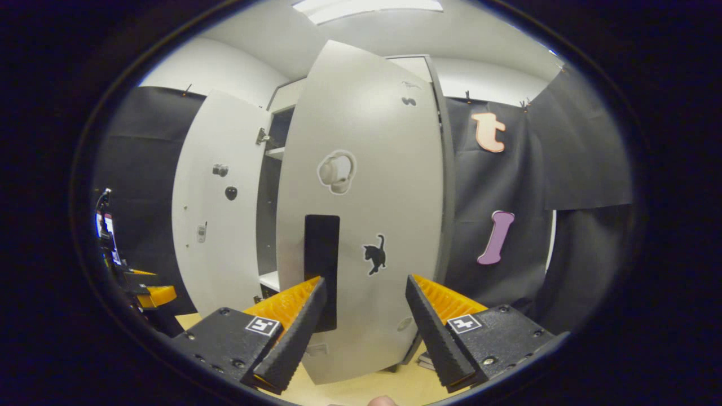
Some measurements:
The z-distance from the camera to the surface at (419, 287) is 12.2 cm.
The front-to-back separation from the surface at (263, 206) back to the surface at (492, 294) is 11.1 cm.
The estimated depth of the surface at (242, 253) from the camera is 44.7 cm.
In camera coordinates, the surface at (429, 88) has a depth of 29.4 cm.
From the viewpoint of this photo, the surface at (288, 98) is 46.5 cm away.
